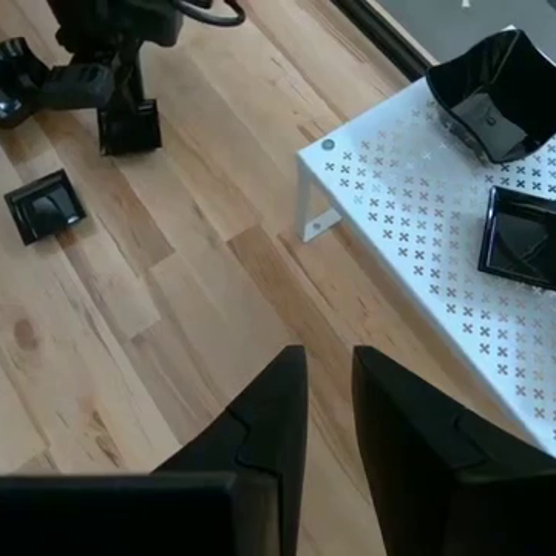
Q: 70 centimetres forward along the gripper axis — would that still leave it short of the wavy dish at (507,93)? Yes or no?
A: no
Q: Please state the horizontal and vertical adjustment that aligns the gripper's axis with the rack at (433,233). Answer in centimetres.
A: Go 8.8 centimetres to the right and 3.7 centimetres down.
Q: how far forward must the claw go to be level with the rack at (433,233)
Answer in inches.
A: That'd be 9.3 inches.
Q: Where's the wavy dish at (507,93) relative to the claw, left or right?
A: Right!
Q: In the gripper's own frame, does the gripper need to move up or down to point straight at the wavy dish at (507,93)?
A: You'd move up.
